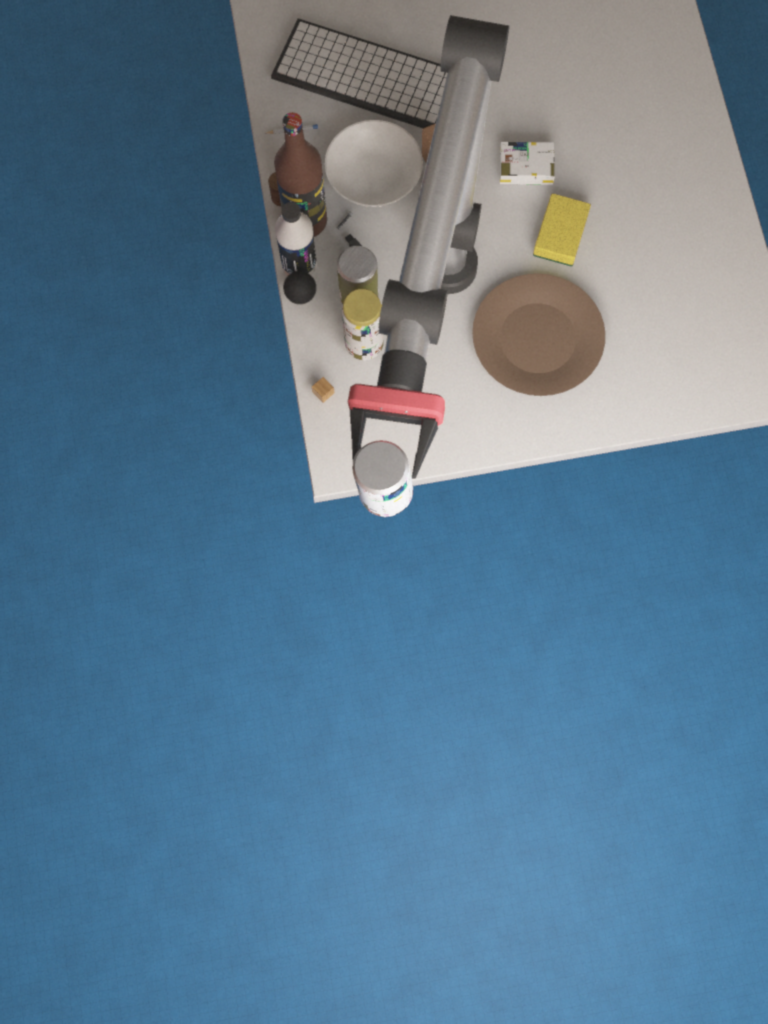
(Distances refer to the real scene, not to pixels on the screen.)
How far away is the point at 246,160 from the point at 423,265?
159.2 centimetres

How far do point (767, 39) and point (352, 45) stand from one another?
145.6 centimetres

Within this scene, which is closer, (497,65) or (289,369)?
(497,65)

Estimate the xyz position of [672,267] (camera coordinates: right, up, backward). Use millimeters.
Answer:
(496, 421, -2219)

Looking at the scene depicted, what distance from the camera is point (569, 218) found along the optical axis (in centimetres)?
221.2

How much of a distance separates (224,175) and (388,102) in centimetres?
99.0

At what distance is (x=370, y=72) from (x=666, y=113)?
53.5cm

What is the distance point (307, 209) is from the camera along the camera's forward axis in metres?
2.146

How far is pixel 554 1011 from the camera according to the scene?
2.643 meters

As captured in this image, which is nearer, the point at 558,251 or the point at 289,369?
the point at 558,251

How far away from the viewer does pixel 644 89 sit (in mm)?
2318

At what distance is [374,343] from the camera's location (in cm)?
211.6

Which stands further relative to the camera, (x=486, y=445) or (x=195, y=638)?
(x=195, y=638)

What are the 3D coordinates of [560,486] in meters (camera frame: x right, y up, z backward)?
(0.405, 0.058, -2.959)

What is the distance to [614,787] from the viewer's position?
276.8 cm

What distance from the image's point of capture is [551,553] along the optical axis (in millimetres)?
2915

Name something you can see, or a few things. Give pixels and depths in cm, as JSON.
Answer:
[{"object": "bottle", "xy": [295, 240], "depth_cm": 209.2}, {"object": "box", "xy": [527, 163], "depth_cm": 224.6}]

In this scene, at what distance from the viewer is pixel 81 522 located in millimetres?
2946
